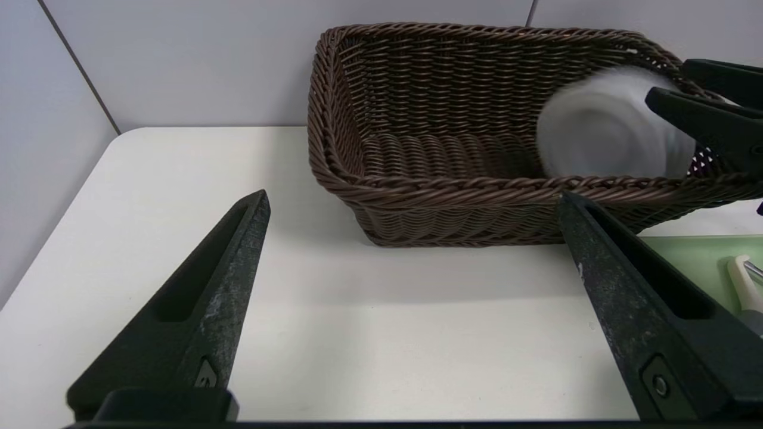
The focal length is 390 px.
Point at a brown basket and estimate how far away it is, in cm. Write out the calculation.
Position in the image: (430, 91)
Opposite edges: (535, 28), (535, 243)
Size in pixels = 243 − 28 = 215 px
Real size ≈ 18.7 cm
Distance from the camera = focal length × real size ÷ size in pixels = 390 × 18.7 ÷ 215 = 33.9 cm
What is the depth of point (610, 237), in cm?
9.7
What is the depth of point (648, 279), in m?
0.085
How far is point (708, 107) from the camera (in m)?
0.216
